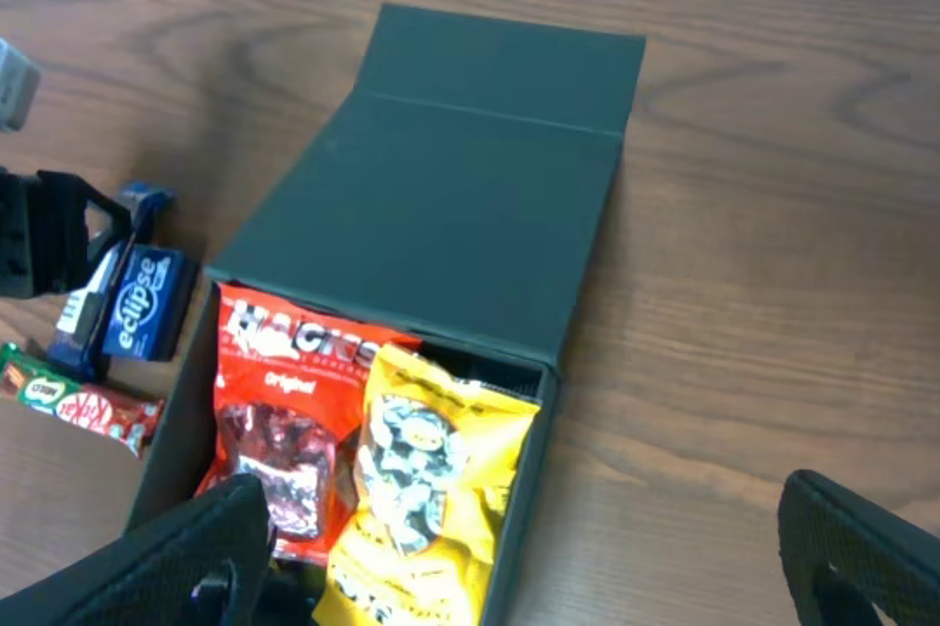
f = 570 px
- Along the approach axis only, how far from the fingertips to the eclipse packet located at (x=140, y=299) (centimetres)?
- Around 27.4 centimetres.
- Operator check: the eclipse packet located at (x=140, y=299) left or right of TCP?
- Left.
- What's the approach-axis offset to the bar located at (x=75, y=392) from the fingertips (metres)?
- Around 0.244 metres.
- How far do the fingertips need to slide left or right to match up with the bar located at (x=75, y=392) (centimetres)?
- 29.6 centimetres left.
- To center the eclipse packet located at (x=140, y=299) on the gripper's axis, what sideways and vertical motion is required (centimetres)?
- 25.5 centimetres left, then 8.0 centimetres down.
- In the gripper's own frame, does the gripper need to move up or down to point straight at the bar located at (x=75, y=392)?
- Down.
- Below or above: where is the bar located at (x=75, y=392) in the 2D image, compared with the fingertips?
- Above.
